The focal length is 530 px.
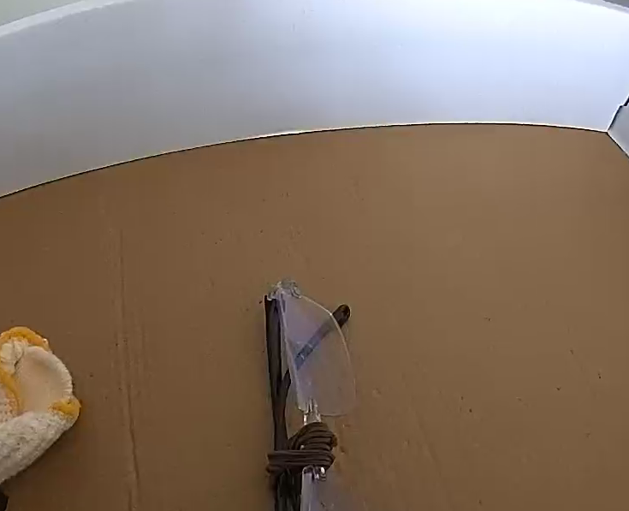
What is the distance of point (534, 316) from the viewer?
22.6 centimetres

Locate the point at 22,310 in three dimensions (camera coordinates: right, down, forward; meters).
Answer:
(-0.144, 0.020, 0.231)

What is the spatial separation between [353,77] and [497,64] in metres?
0.086

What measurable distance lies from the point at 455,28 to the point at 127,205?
7.86 inches

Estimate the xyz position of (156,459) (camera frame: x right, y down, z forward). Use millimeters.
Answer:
(-62, 76, 184)

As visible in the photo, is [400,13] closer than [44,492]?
No

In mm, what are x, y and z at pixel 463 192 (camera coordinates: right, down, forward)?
(80, -37, 280)

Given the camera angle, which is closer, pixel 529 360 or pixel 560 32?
pixel 529 360

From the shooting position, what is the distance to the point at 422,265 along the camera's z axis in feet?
0.804

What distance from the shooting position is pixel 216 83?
26.6cm

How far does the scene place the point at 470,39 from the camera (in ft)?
0.878

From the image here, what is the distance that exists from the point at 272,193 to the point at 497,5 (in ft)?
0.530

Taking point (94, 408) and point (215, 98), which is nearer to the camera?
point (94, 408)

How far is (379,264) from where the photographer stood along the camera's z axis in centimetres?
24.5

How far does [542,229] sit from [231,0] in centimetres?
19.4

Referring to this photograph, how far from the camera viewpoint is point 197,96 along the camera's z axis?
27.1 cm

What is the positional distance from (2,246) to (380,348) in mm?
213

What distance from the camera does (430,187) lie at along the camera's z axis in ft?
0.922

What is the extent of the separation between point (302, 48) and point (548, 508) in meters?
0.239

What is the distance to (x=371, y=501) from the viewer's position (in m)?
0.172

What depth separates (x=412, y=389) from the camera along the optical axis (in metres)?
0.201
